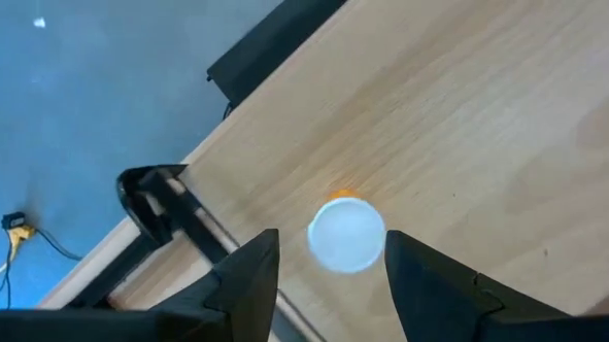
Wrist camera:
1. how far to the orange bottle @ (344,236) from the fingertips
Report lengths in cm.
around 0.8 cm
